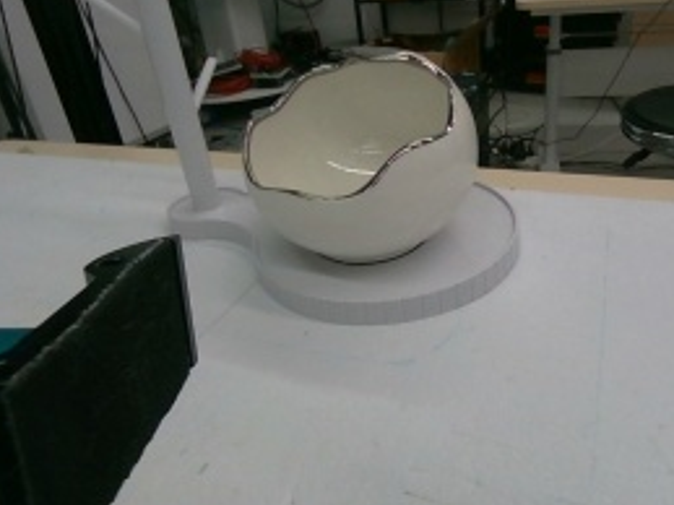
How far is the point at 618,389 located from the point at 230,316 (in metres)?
0.204

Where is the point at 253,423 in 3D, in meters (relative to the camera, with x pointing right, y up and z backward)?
(-0.036, -0.075, -0.255)

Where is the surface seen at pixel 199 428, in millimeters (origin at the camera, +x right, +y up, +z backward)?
(-60, -77, -257)

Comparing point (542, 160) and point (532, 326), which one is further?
point (542, 160)

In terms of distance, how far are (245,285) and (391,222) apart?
4.40 inches

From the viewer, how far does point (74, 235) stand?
17.46 inches

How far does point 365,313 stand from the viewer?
0.298m

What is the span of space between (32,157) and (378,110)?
436 mm

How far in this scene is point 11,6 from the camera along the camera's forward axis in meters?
1.515

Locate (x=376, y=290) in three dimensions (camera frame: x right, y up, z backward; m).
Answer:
(0.022, -0.020, -0.303)

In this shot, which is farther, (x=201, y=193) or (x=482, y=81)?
(x=482, y=81)

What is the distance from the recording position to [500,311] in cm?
29.3

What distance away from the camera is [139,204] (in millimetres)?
477

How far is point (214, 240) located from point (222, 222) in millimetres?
14

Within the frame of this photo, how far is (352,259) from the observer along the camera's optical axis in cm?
31.0

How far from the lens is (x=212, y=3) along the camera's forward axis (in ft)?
9.072

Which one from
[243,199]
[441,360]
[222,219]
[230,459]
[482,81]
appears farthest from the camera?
[482,81]

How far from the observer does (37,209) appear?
1.643ft

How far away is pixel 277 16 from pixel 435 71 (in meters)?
3.049

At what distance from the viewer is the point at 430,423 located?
0.238 meters

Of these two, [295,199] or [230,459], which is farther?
[295,199]

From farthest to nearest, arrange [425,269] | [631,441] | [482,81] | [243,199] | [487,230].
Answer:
[482,81]
[243,199]
[487,230]
[425,269]
[631,441]

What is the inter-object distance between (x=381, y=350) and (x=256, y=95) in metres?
2.772
